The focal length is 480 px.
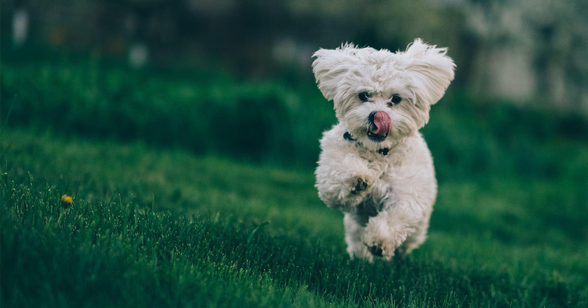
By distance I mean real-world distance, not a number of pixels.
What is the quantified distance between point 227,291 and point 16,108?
260 inches

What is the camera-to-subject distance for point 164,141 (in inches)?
350

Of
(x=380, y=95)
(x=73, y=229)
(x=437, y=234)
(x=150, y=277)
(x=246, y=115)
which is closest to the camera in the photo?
(x=150, y=277)

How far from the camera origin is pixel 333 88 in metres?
3.40

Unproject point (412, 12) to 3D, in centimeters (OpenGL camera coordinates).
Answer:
(397, 472, -1620)

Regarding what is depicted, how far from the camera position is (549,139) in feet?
44.3

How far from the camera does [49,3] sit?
11117 mm

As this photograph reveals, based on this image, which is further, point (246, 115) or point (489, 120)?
point (489, 120)

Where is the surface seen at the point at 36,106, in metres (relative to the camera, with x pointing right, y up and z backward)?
(-4.04, 0.74, -7.58)

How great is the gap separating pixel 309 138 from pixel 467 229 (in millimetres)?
3358

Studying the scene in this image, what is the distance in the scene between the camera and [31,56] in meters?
10.5

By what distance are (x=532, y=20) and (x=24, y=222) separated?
20.4 m

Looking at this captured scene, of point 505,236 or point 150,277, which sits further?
point 505,236

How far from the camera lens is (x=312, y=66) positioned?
3506 millimetres

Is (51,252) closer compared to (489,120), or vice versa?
(51,252)

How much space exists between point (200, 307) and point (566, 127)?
18651mm

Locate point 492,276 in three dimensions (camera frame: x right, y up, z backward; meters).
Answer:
(1.60, -0.98, -3.88)

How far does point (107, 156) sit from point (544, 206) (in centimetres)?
728

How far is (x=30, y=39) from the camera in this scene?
1088cm

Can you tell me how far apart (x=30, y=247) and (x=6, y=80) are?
6205mm

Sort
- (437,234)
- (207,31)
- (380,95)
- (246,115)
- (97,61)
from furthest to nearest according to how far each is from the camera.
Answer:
(207,31) > (97,61) > (246,115) > (437,234) > (380,95)

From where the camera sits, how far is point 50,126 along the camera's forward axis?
7551 mm

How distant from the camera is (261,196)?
7.09 m
